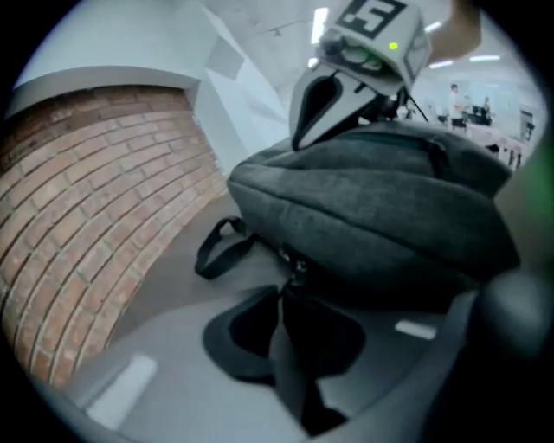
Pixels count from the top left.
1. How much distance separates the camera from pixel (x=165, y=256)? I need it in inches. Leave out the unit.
12.6
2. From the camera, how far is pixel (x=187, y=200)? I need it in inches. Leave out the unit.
19.3
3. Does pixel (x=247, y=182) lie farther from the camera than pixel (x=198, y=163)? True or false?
False
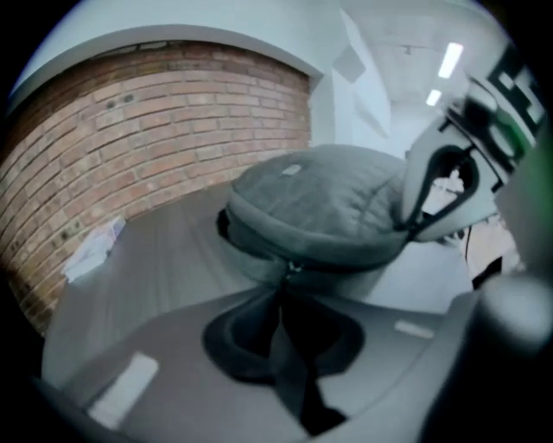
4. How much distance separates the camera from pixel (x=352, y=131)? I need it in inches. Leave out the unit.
35.0
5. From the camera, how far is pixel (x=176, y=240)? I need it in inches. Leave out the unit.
8.8
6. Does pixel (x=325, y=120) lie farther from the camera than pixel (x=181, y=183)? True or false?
True
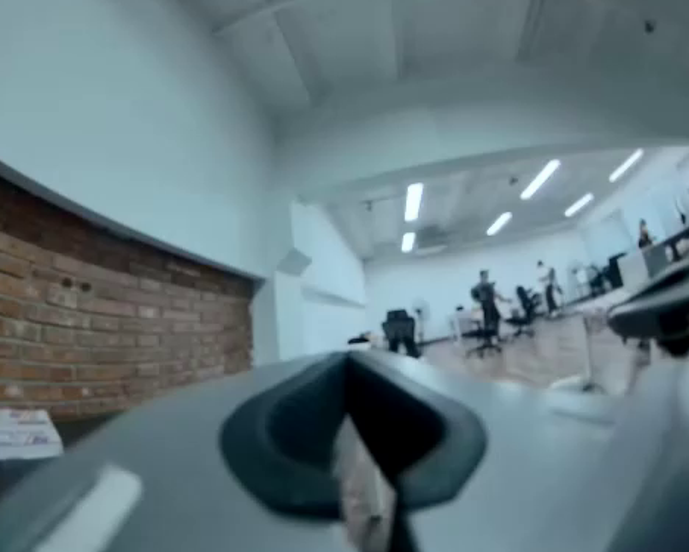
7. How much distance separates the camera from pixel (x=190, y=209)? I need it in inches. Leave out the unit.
34.8
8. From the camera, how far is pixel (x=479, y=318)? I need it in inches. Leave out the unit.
156.5
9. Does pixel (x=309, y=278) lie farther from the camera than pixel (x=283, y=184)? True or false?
True
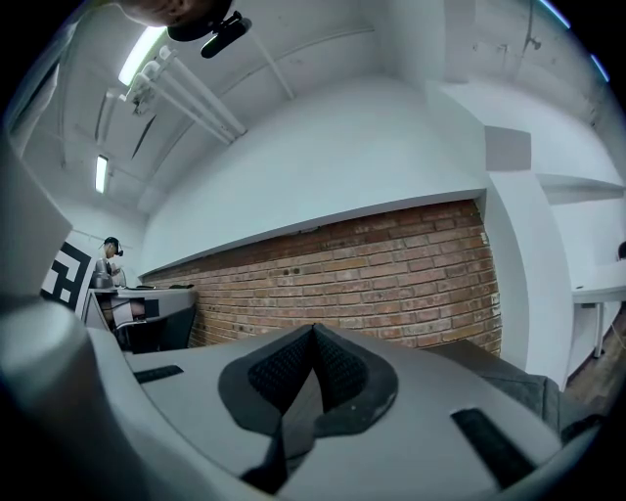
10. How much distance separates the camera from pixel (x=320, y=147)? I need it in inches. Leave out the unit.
32.2
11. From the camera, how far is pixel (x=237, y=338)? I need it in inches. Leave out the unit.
34.7
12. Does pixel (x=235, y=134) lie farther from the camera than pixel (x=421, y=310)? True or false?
True
